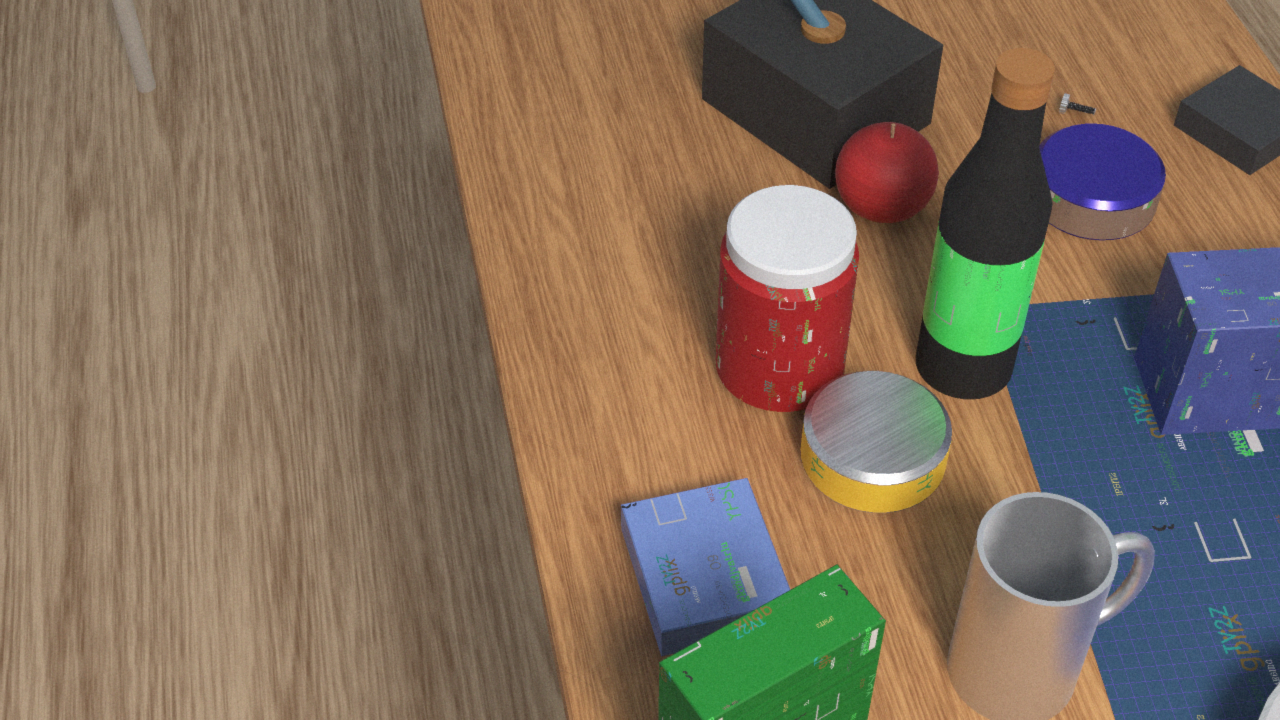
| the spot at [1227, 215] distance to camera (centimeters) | 114.4 |
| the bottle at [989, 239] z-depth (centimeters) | 93.8 |
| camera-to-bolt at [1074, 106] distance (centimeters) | 120.7 |
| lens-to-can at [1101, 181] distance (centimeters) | 111.5 |
